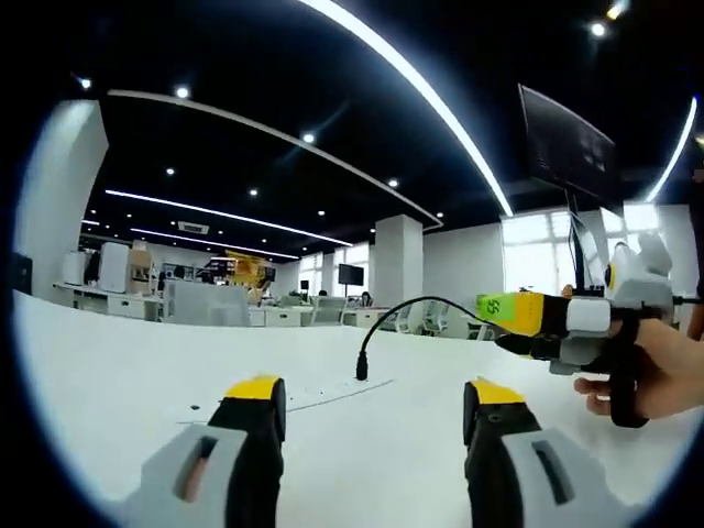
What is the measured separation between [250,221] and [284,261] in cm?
176.7

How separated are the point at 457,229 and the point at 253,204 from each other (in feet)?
14.656

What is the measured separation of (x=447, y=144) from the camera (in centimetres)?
254.5

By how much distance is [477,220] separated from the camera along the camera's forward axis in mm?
4482

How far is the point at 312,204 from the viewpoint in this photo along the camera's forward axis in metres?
4.319

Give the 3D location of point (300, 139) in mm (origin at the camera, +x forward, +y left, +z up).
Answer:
(2262, 791, 1500)

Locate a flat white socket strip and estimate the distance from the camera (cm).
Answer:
(329, 394), 25.7 cm

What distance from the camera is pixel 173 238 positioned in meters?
4.408

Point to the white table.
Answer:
(132, 373)

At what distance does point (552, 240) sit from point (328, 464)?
15.644 feet

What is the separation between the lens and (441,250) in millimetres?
5207

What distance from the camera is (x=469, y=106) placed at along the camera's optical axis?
183.4 cm

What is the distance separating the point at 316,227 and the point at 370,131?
128.40 inches

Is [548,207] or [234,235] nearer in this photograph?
[548,207]

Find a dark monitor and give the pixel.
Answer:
(568, 143)

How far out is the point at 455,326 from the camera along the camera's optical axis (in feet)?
12.992

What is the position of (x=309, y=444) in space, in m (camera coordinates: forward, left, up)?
(0.144, 0.049, -0.141)

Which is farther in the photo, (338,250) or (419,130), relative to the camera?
(338,250)

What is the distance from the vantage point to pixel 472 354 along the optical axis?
18.55 inches

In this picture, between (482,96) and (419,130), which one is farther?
(419,130)
